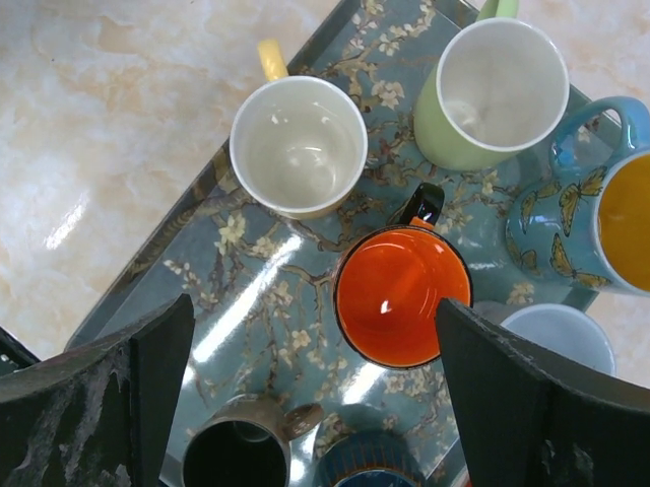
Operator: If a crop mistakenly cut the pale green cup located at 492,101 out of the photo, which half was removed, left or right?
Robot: Right.
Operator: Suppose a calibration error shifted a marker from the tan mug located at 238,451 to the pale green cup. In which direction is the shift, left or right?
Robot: Right.
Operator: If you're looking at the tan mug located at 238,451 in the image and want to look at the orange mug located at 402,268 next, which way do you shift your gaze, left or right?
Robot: Right.
